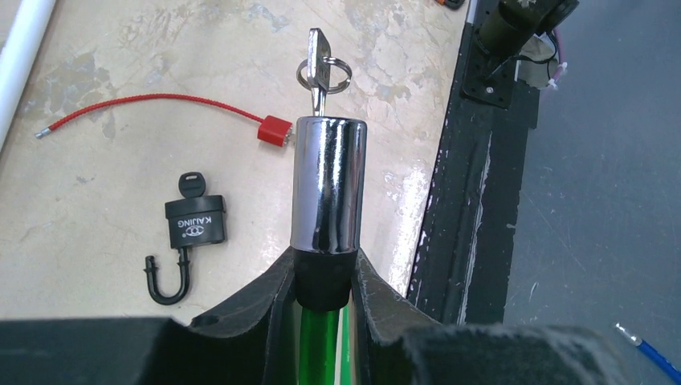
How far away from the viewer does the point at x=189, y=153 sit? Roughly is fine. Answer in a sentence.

Along the camera's viewing axis, the point at x=189, y=153 is 39 centimeters out.

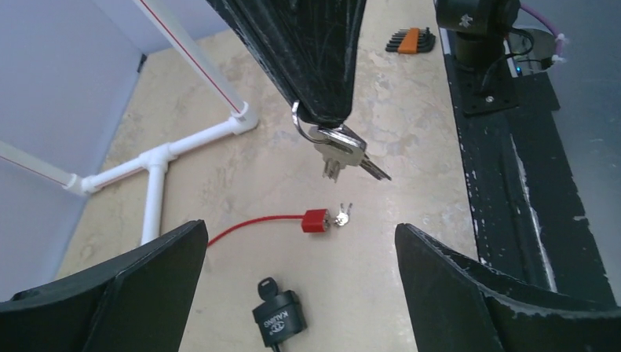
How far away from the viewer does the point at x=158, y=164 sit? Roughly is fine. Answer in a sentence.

Along the camera's viewing axis, the point at x=158, y=164 is 62 centimeters out.

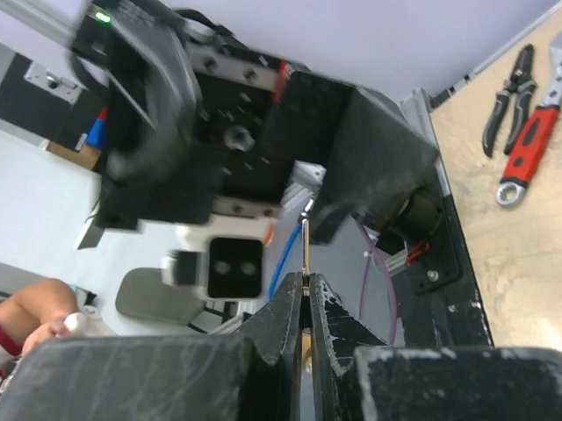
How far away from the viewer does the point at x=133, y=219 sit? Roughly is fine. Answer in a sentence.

Along the camera's viewing axis, the point at x=133, y=219 is 20 centimeters out.

